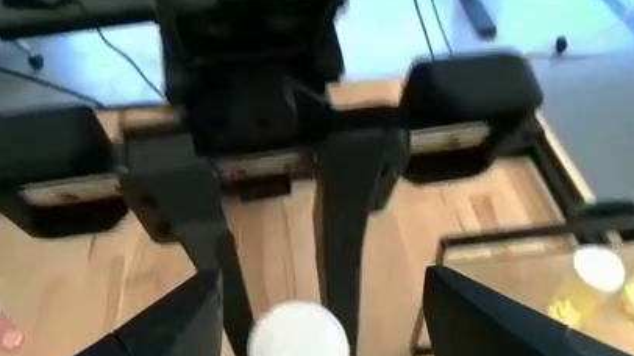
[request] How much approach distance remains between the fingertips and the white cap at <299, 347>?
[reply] 11 millimeters
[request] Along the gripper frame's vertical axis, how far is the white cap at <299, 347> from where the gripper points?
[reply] down by 24 millimeters
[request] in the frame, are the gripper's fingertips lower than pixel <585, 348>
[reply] no
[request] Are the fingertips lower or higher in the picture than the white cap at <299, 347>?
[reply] higher
